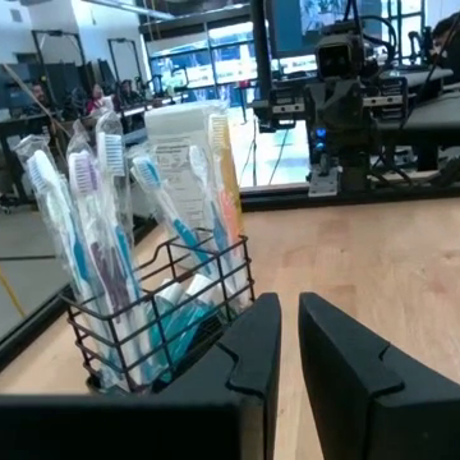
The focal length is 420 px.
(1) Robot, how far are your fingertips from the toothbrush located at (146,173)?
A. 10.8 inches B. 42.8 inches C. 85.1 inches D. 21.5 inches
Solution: A
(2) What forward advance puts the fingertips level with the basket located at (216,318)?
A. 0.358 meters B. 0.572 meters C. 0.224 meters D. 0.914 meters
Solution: C
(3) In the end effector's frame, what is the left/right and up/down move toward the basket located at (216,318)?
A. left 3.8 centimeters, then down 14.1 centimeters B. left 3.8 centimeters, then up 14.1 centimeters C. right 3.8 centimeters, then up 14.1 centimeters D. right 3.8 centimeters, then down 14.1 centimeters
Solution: A
